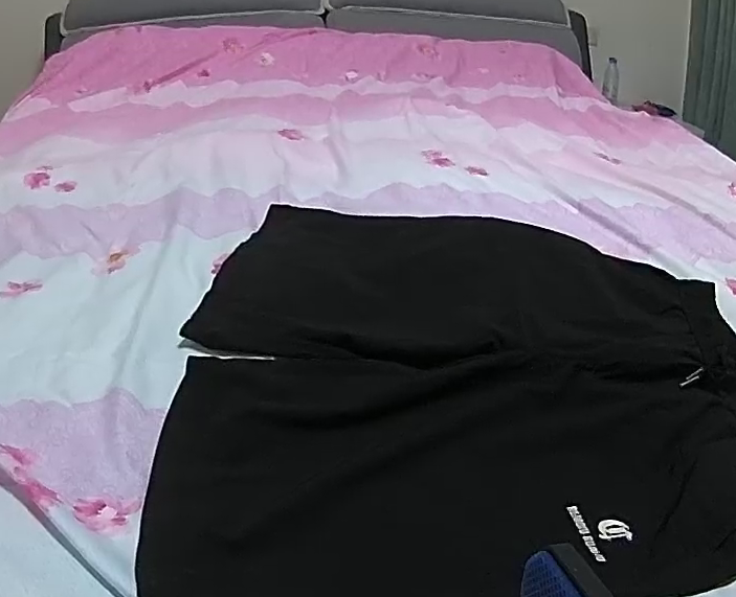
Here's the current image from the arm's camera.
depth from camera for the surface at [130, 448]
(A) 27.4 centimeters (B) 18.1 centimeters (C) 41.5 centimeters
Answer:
C
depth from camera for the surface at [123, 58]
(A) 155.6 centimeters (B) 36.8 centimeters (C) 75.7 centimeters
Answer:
A
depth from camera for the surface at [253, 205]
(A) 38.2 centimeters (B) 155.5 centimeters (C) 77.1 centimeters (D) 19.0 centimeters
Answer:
C
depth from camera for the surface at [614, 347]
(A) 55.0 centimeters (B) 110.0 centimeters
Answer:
A
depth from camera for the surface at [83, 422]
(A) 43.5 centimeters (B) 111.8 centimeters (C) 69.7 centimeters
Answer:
A
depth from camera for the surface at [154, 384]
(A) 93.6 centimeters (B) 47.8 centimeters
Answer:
B
